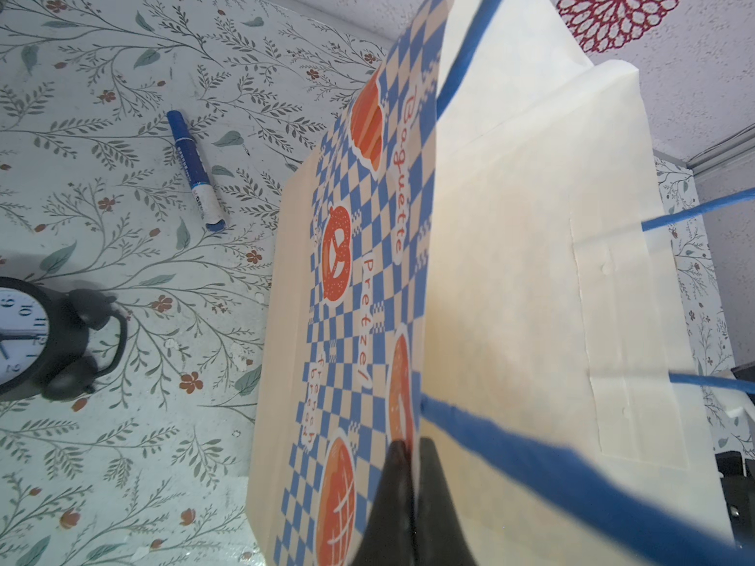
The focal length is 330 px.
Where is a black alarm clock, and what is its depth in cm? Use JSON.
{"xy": [35, 321], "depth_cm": 25.4}
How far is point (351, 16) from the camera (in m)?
0.487
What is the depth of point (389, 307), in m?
0.119
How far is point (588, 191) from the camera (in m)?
0.240
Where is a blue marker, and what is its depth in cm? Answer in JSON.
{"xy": [194, 170], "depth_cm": 33.7}
